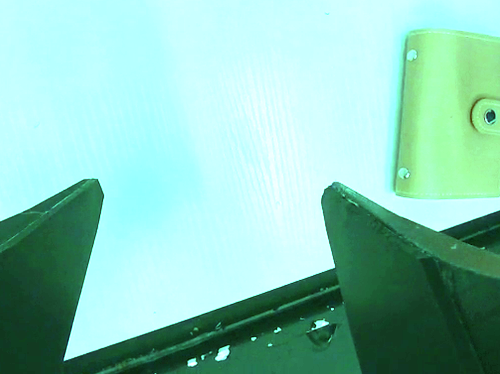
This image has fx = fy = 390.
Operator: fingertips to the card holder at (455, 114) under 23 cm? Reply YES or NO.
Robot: YES
